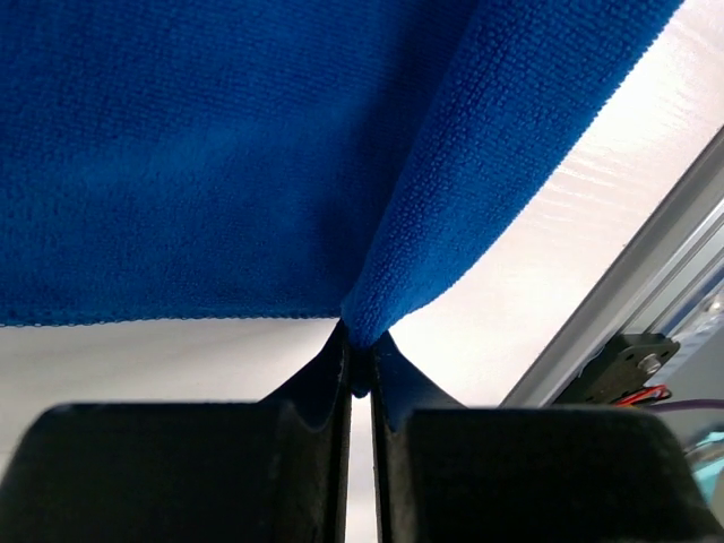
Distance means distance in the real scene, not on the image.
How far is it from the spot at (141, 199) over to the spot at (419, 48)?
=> I get 76 millimetres.
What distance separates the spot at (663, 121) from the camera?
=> Close to 164 millimetres.
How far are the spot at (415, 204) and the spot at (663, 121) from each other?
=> ~116 millimetres
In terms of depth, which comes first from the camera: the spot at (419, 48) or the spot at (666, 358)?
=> The spot at (419, 48) is in front.
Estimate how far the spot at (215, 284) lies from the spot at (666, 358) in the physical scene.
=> Roughly 308 millimetres in a straight line.
